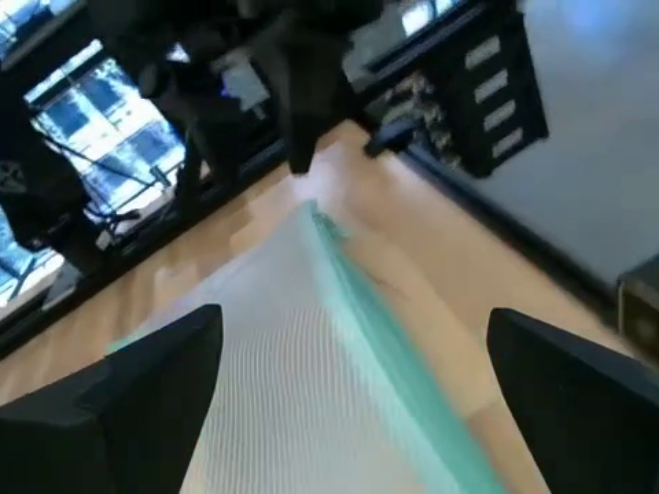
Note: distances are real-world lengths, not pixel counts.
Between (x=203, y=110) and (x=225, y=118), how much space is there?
0.018m

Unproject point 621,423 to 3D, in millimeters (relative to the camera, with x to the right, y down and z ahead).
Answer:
(44, 27, 67)

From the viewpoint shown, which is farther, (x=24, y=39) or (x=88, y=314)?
(x=88, y=314)

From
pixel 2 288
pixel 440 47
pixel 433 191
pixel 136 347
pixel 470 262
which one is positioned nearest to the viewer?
pixel 136 347

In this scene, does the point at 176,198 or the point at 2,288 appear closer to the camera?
the point at 176,198

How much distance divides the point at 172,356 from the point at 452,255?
255mm

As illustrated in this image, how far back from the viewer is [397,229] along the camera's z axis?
0.355m

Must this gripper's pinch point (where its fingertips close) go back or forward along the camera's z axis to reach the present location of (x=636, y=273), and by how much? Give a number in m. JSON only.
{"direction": "forward", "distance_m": 0.062}

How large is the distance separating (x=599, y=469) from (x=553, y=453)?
1.2 cm

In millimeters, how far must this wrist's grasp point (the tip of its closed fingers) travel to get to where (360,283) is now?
210

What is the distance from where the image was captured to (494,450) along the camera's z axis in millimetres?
206

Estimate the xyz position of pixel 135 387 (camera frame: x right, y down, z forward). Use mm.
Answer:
(-29, 21, 65)

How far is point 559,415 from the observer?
8.1 centimetres

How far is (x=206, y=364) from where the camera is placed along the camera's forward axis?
92 millimetres

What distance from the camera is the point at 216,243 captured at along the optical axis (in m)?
0.499

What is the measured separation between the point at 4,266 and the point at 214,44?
3452 millimetres

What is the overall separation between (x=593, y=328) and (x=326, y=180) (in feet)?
1.002

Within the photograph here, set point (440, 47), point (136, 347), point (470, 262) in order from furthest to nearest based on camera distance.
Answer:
1. point (440, 47)
2. point (470, 262)
3. point (136, 347)

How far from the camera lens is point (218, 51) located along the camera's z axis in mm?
270

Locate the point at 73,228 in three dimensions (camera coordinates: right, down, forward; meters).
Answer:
(-0.307, -0.022, 0.521)

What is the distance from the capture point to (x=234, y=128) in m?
0.322

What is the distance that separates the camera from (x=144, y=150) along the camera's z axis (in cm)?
281.8

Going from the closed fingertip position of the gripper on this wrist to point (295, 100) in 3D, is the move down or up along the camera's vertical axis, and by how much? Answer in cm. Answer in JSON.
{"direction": "up", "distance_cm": 10.1}

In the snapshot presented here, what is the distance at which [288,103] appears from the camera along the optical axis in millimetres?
246

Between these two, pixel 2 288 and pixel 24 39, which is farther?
pixel 2 288

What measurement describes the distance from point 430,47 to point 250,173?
0.845 ft

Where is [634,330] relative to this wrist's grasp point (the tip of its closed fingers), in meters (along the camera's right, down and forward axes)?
(0.117, 0.014, 0.073)
